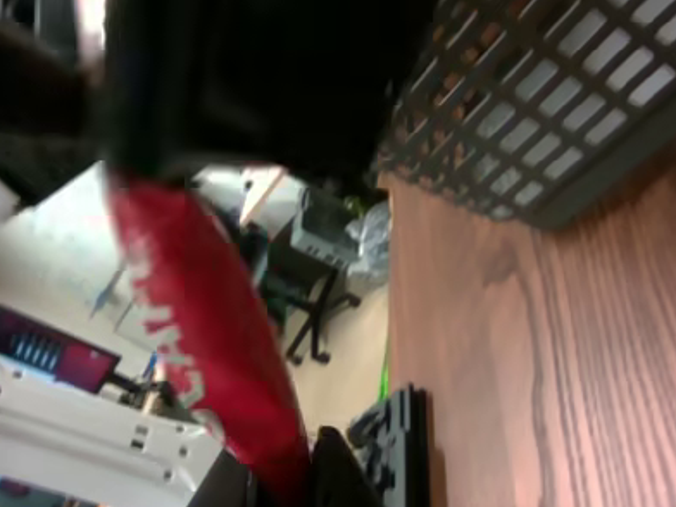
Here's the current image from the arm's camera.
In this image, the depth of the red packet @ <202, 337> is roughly 7 centimetres.
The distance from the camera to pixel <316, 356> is 277 centimetres.
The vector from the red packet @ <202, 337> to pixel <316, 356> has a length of 275 centimetres.
